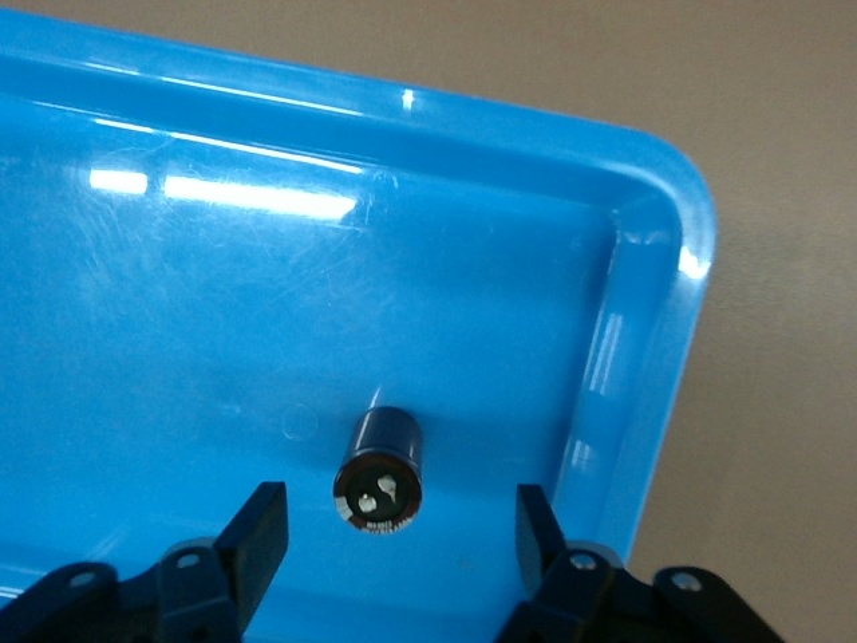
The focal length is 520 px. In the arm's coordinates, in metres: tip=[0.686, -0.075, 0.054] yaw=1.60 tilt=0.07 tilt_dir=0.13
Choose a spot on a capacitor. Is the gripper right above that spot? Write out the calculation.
Capacitor: pixel (379, 470)
Spot straight below the gripper: (401, 507)
Gap right in the picture ~ -0.008 m
Gap up in the picture ~ 0.013 m
Picture right, in the arm's axes = (cos(yaw), sin(yaw)) = (cos(1.60), sin(1.60)) = (-0.029, 1.000)
Picture up, in the arm's axes = (-sin(yaw), cos(yaw)) = (-1.000, -0.029)
Move = gap right * picture right + gap up * picture up = -0.008 * (-0.029, 1.000) + 0.013 * (-1.000, -0.029) = (-0.013, -0.008) m
Goal = tip + move = (0.686, -0.075) + (-0.013, -0.008) = (0.673, -0.083) m
Length of the move = sqrt((-0.013)**2 + (-0.008)**2) = 0.015 m
Lined up (within 0.02 m)? 0.015 < 0.02, so yes
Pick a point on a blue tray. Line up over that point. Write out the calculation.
Blue tray: pixel (200, 334)
Spot straight below the gripper: (401, 507)
Gap right in the picture ~ -0.082 m
Gap up in the picture ~ 0.053 m
Picture right, in the arm's axes = (cos(yaw), sin(yaw)) = (cos(1.60), sin(1.60)) = (-0.029, 1.000)
Picture up, in the arm's axes = (-sin(yaw), cos(yaw)) = (-1.000, -0.029)
Move = gap right * picture right + gap up * picture up = -0.082 * (-0.029, 1.000) + 0.053 * (-1.000, -0.029) = (-0.051, -0.084) m
Goal = tip + move = (0.686, -0.075) + (-0.051, -0.084) = (0.635, -0.159) m
Length of the move = sqrt((-0.051)**2 + (-0.084)**2) = 0.098 m
Lined up before moving (within 0.02 m)? 0.098 >= 0.02, so no
